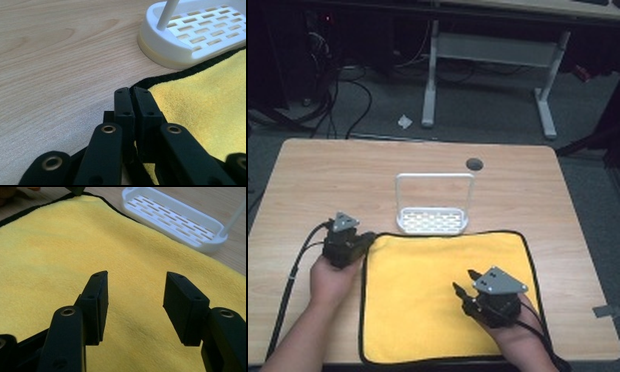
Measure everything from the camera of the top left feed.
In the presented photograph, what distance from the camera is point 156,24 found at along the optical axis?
5.74 inches

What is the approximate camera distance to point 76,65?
13.8cm

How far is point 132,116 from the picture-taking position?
7.5cm

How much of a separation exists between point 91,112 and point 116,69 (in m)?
0.04

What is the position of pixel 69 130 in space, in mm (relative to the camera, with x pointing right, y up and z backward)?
(-34, -24, -108)

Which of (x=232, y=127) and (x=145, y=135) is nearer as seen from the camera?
(x=145, y=135)

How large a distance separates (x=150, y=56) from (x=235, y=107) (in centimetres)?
7.7

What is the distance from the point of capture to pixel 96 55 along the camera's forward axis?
0.489 ft

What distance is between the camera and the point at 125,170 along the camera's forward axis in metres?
0.08

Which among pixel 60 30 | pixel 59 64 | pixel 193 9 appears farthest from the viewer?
pixel 193 9

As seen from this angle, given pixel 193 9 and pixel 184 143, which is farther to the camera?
pixel 193 9

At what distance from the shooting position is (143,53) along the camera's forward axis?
0.531 feet

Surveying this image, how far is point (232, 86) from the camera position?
0.15 metres

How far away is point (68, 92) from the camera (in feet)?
0.40

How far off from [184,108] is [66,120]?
0.07 m

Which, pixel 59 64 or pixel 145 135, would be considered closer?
pixel 145 135

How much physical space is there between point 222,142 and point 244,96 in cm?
6.6

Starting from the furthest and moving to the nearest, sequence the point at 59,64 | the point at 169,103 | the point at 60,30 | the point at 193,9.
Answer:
the point at 193,9 → the point at 60,30 → the point at 59,64 → the point at 169,103

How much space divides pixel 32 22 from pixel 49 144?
0.390 ft

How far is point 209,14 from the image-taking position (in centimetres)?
20.4

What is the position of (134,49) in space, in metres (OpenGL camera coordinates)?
(0.010, 0.040, -0.163)

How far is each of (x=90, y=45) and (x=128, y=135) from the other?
0.340ft

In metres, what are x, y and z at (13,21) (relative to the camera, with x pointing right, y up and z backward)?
(-0.100, 0.065, -0.153)
